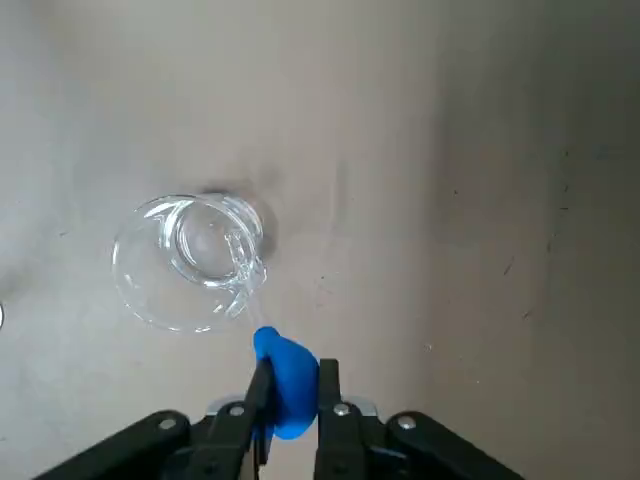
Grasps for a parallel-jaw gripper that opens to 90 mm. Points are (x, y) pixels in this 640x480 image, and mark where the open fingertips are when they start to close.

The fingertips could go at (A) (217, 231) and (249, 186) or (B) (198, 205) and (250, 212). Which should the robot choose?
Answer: A

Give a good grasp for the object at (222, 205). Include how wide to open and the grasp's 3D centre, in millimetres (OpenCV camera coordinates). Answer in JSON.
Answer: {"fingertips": [[211, 218], [228, 185]], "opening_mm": 34, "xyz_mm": [-93, -37, 356]}

